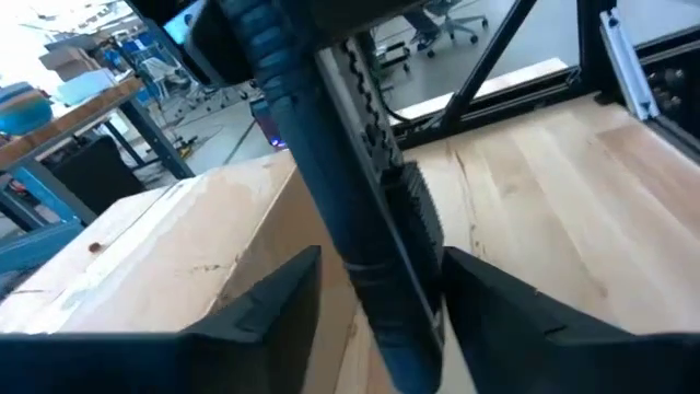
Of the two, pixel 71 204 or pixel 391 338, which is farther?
pixel 71 204

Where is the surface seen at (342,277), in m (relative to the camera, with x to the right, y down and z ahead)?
(-0.010, 0.080, 0.366)

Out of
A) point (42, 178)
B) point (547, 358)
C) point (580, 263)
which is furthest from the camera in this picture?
point (42, 178)

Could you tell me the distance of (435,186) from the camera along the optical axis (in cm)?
50.3

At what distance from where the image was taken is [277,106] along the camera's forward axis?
2.71 inches

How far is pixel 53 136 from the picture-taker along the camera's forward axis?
1.206 meters

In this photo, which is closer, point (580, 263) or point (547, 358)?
point (547, 358)

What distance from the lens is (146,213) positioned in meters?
0.385

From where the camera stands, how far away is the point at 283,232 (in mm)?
290

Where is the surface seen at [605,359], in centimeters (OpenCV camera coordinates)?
(3.4, 2.2, 4.7)

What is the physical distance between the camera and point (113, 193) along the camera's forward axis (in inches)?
111.72

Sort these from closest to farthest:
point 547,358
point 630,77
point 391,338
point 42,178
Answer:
point 547,358, point 391,338, point 630,77, point 42,178

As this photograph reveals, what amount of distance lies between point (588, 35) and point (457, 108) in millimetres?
193

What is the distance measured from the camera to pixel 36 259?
1.328 meters

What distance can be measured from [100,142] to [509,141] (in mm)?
3363

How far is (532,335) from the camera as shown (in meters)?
0.063

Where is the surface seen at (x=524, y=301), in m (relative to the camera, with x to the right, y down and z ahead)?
(0.034, 0.020, 0.069)

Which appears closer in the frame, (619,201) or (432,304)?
(432,304)

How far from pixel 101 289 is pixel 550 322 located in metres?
0.331

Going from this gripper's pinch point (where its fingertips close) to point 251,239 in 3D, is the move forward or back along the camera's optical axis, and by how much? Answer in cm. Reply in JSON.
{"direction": "forward", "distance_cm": 14.9}

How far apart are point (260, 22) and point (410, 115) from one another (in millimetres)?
651

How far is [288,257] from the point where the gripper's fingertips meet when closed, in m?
0.191

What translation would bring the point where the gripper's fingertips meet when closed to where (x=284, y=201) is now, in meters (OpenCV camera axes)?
(-0.067, -0.017, 0.191)

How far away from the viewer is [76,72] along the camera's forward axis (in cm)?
143.9

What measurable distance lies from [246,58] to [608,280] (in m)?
0.345

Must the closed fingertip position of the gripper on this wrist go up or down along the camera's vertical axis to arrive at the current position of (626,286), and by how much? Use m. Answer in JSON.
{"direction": "down", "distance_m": 0.052}

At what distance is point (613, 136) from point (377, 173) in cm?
48.2
